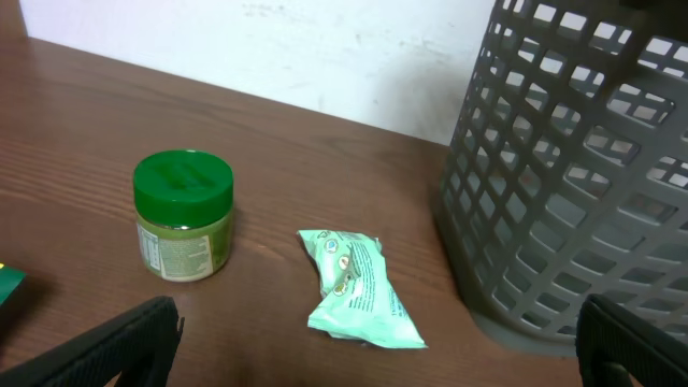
Turn this picture through a half turn: is the green-lidded jar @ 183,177 then on the right or left of it? Return JSON.
Answer: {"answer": "right"}
If the green-lidded jar slid steadily leftward across the picture while the mint-green packet @ 359,312 stayed put, would their side-to-side gap shrink at first? Return JSON.
Answer: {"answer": "no"}
